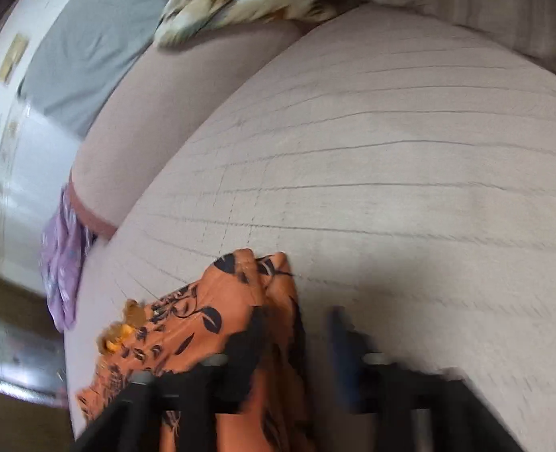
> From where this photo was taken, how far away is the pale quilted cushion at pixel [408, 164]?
Its depth is about 0.153 m.
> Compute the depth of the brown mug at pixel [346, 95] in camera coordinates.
I can't tell, because I don't see any brown mug.
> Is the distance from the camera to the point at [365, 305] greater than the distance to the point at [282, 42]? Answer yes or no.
no
